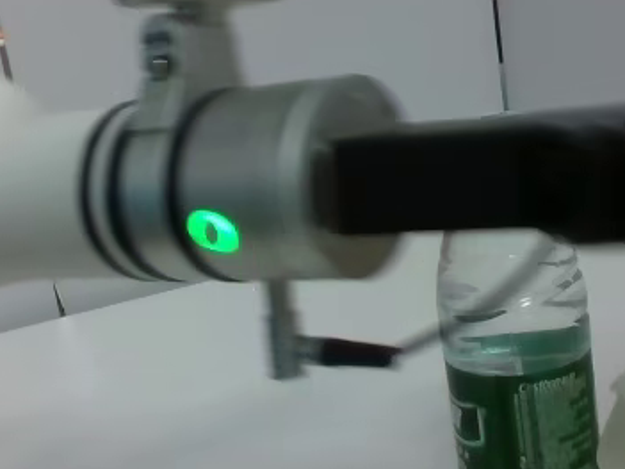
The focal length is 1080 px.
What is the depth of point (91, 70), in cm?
83.0
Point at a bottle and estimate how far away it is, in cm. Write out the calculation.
Pixel: (517, 352)
Opposite edges: (452, 400), (594, 388)
Size in pixels = sqrt((594 - 452)^2 + (400 - 388)^2) = 143 px
Actual size: about 5.6 cm
Distance = focal length * actual size / size in pixels = 1080 * 5.6 / 143 = 42.3 cm
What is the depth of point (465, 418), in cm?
43.7
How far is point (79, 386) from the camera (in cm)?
69.3
